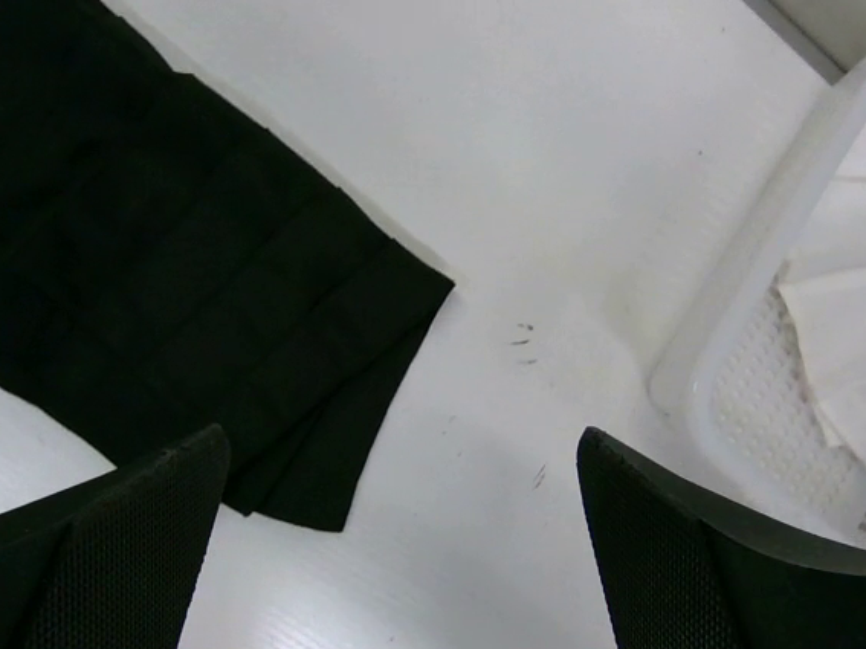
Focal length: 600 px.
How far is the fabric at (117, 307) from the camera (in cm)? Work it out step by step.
True size ≈ 19.2 cm
Edges: (50, 414), (240, 115)
Apparent size = √((240 - 50)² + (414 - 115)²) = 354 px
Depth = focal length · true size / apparent size = 600 · 19.2 / 354 = 32.5 cm
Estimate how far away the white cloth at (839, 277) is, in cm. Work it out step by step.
True size ≈ 18.8 cm
Edges: (839, 179), (839, 445)
Apparent size = 445 - 179 = 266 px
Depth = focal length · true size / apparent size = 600 · 18.8 / 266 = 42.4 cm
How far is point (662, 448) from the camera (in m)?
0.412
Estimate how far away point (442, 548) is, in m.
0.378
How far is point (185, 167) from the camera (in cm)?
33.1
